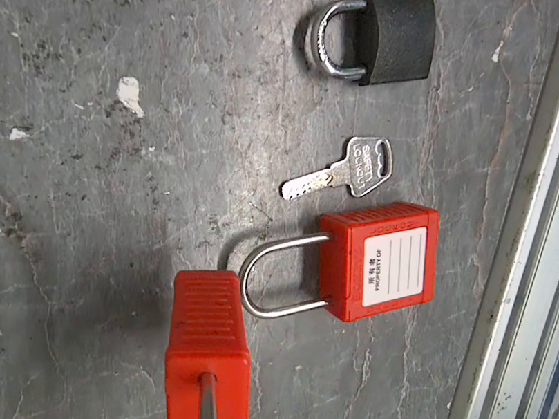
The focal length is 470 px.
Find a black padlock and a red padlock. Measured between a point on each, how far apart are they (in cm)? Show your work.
Black padlock: at (394, 25), depth ≈ 17.0 cm
Red padlock: at (380, 243), depth ≈ 18.3 cm
Difference across the image ≈ 7.5 cm
Depth difference = 18.3 - 17.0 = 1.3 cm
Straight-line distance = sqrt(difference across the image^2 + depth difference^2) = sqrt(7.5^2 + 1.3^2) = 7.6 cm
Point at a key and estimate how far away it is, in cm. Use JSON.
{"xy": [361, 171], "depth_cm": 19.4}
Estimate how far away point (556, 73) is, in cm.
22.4
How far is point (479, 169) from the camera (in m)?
0.217
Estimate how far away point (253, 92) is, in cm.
17.2
